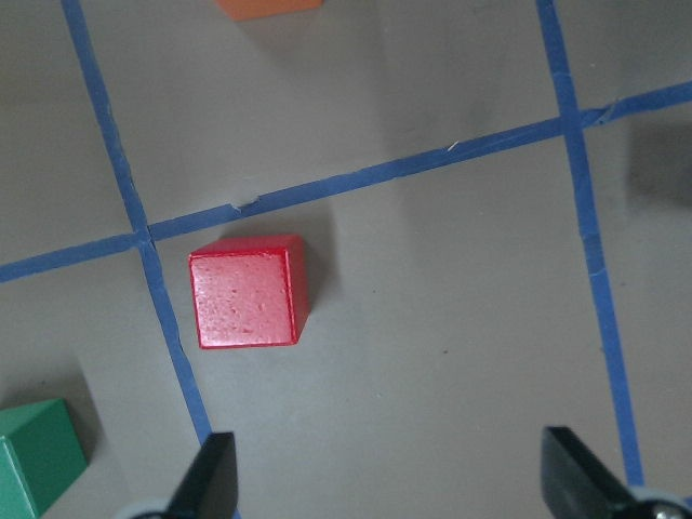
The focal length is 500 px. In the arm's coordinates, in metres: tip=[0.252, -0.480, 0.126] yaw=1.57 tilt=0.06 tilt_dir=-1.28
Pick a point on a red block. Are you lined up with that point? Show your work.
Red block: pixel (249, 280)
Going straight down, the gripper lands at: (382, 334)
Error right in the picture ≈ -0.063 m
Error up in the picture ≈ 0.041 m
Picture right, in the arm's axes = (cos(yaw), sin(yaw)) = (cos(1.57), sin(1.57)) = (0.001, 1.000)
Picture up, in the arm's axes = (-sin(yaw), cos(yaw)) = (-1.000, 0.001)
Move = error right × picture right + error up × picture up = -0.063 × (0.001, 1.000) + 0.041 × (-1.000, 0.001) = (-0.041, -0.063) m
Target = tip + move = (0.252, -0.480) + (-0.041, -0.063) = (0.211, -0.543) m
Length of the move = √((-0.041)² + (-0.063)²) = 0.075 m
Lined up (within 0.02 m)? 0.075 ≥ 0.02, so no
